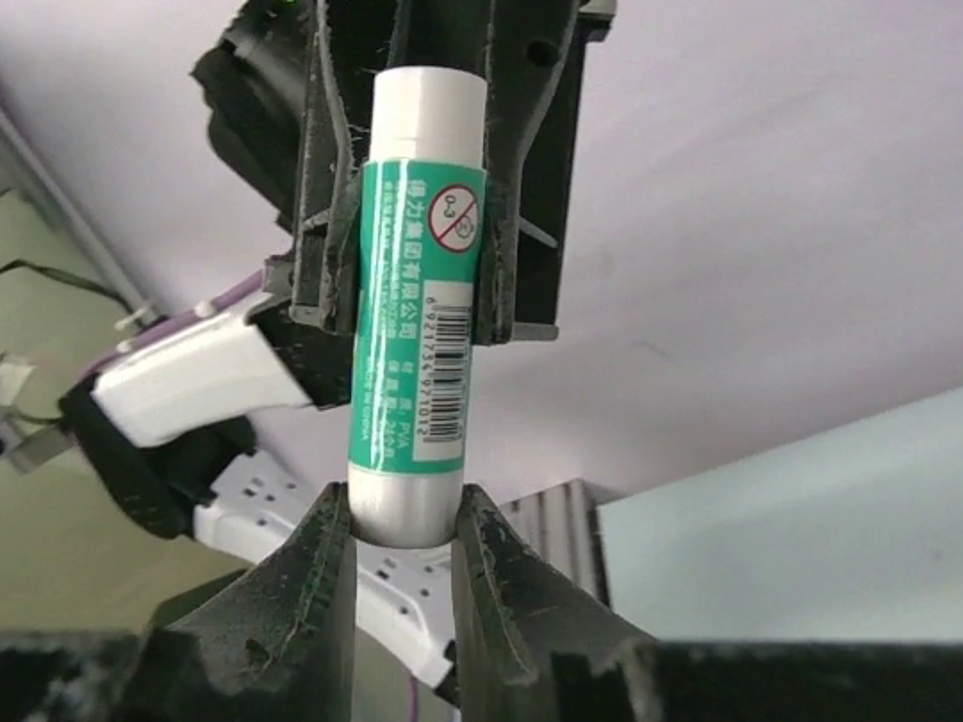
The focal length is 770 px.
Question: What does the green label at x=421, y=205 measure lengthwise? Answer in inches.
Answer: 1.8 inches

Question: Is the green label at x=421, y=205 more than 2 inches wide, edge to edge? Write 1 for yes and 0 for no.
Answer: 0

